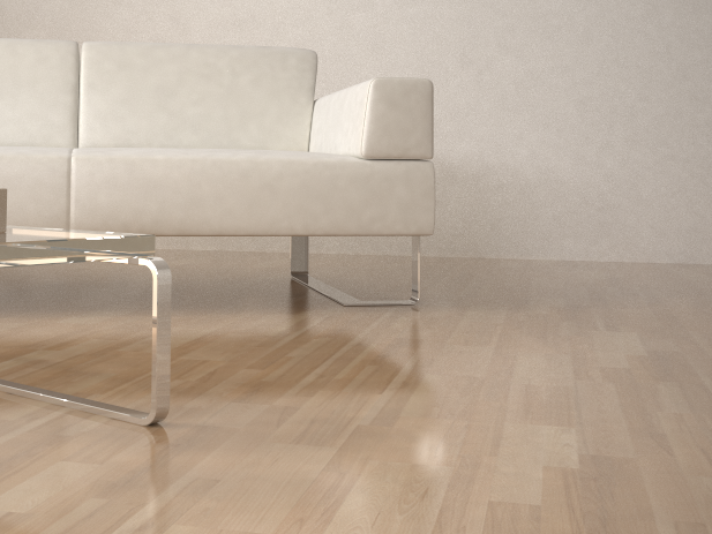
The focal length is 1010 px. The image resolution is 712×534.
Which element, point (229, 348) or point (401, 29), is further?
point (401, 29)

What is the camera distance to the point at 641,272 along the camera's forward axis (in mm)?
3698

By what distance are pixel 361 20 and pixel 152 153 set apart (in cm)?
213

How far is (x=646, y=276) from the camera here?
357cm

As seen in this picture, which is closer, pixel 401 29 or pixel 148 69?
pixel 148 69

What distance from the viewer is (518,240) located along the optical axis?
4232mm

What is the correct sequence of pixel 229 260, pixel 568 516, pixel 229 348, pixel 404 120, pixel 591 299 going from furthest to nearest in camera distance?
pixel 229 260
pixel 591 299
pixel 404 120
pixel 229 348
pixel 568 516

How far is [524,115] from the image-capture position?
4.18 m

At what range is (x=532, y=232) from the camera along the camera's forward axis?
13.9 ft

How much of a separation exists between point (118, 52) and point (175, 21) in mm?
1564

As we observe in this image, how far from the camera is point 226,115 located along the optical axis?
117 inches

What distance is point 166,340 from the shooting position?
1349 mm

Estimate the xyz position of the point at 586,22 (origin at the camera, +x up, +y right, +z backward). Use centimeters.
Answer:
(100, 94, -410)

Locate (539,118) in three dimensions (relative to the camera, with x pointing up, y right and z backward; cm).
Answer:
(61, 75, -417)

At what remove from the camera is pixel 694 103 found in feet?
13.3

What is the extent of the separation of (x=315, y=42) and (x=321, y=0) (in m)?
0.18

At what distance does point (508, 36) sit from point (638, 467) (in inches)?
125

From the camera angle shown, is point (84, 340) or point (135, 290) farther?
point (135, 290)

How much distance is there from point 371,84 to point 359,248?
6.37 ft

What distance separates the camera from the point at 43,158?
2.28 m

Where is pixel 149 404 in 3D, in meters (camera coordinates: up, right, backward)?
(-0.20, -0.30, -1.48)

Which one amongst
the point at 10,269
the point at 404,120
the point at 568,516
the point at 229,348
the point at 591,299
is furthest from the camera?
the point at 10,269

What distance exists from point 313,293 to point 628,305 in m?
0.85
